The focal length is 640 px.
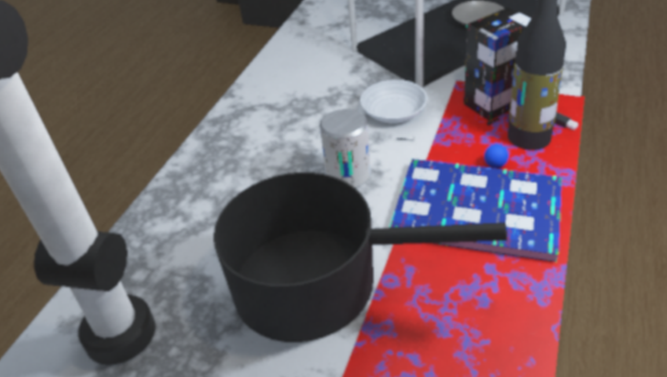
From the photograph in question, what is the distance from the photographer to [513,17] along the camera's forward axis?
1.065 m

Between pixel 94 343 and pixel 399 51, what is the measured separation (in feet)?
2.613

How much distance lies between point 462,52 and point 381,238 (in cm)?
62.6

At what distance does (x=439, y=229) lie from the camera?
771 millimetres

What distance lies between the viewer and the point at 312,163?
1.089 meters

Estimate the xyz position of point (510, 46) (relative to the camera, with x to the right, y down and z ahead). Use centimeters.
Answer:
(29.9, -23.9, 104.7)

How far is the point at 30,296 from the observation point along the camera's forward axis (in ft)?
6.209

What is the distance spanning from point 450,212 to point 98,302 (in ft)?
1.593

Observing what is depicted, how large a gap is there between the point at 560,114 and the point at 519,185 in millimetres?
210

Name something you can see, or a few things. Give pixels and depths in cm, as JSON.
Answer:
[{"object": "bowl", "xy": [473, 11], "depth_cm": 139.2}, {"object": "box", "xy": [491, 62], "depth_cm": 105.1}]

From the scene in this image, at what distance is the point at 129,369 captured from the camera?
828mm

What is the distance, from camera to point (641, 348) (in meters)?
1.560

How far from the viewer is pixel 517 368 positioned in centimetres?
76.9

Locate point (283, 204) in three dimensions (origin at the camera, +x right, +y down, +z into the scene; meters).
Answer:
(-0.069, 0.022, 0.929)

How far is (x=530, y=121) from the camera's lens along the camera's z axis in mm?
1022
